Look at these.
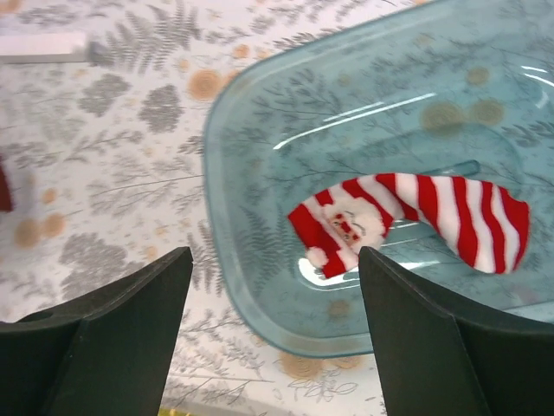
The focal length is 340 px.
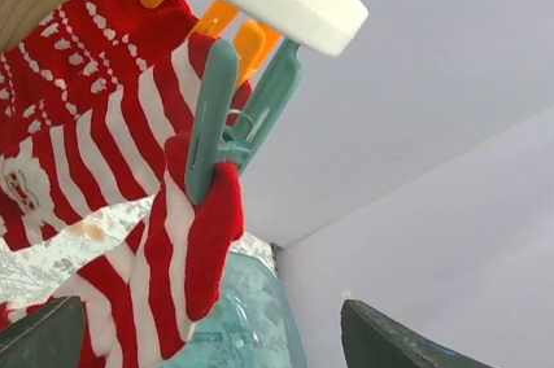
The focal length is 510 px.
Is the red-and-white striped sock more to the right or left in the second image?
left
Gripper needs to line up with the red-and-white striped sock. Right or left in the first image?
right
